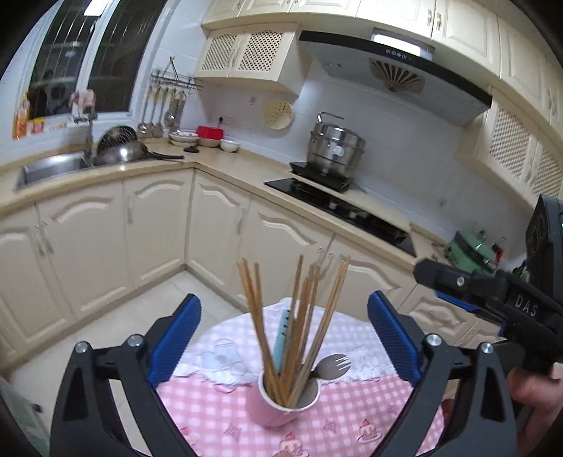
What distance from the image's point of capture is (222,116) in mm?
1554

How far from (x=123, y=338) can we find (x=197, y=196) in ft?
2.943

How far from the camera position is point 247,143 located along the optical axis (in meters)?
1.539

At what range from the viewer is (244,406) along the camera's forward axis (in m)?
0.256

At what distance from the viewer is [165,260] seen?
3.929ft

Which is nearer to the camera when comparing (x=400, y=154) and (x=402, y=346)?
(x=402, y=346)

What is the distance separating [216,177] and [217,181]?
23 mm

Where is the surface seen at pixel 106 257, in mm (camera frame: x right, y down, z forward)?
(-845, 107, 774)

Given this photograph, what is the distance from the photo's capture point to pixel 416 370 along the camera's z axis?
6.4cm

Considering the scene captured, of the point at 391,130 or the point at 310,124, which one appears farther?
the point at 310,124

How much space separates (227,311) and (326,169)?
3.265ft

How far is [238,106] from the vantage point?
4.817 feet

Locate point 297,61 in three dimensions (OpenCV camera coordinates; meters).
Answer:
(0.084, -1.060, 1.005)

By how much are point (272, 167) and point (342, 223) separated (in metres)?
0.742

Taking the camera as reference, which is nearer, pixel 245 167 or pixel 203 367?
pixel 203 367

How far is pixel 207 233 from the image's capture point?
1.183m

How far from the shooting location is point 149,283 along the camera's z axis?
3.703 feet

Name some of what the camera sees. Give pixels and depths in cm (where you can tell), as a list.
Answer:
- wok [123, 149]: 76.5 cm
- steel pot [334, 146]: 91.7 cm
- pink cup [272, 414]: 19.8 cm
- sink [53, 167]
- pink checked cloth [359, 418]
- pale blue flat utensil [283, 338]: 24.4 cm
